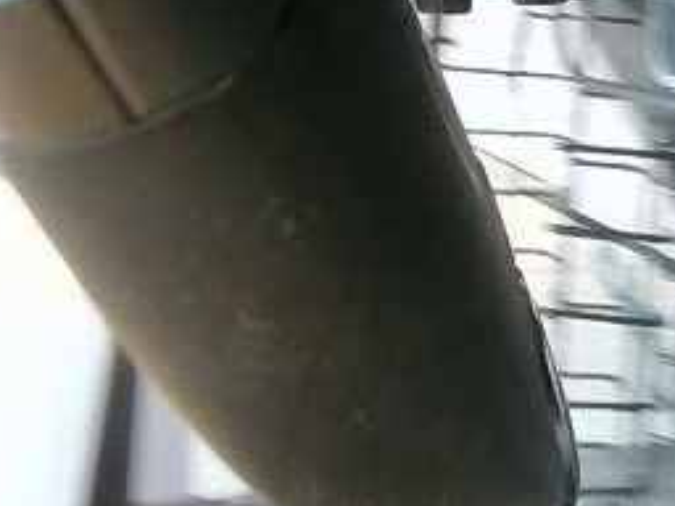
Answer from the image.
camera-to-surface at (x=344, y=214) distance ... 6.9 centimeters
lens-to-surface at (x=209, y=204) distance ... 6.6 centimeters
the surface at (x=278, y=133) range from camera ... 6.3 centimeters
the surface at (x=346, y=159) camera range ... 6.7 centimeters
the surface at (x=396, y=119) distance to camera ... 6.9 centimeters
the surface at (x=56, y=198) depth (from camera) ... 6.9 centimeters
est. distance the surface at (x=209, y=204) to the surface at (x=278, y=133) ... 0.8 centimeters
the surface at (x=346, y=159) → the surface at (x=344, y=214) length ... 0.5 centimeters
